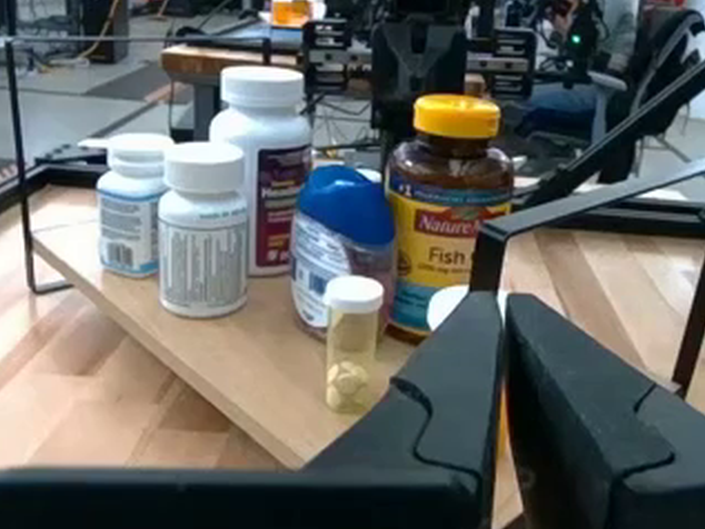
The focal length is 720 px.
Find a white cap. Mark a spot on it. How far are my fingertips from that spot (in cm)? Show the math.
Where the fingertips would meet: at (514, 328), depth ≈ 11.0 cm
White cap: at (203, 163), depth ≈ 39.7 cm
Ahead = object depth − fingertip depth = 39.7 − 11.0 = 28.7 cm
Right of the fingertips ≈ -14.5 cm
Down from the fingertips ≈ -4.1 cm
Distance = √(ahead² + right² + down²) = √(28.7² + (-14.5)² + (-4.1)²) = 32.4 cm
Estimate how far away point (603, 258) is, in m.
0.704
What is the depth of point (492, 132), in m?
0.396
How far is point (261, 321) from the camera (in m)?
0.427
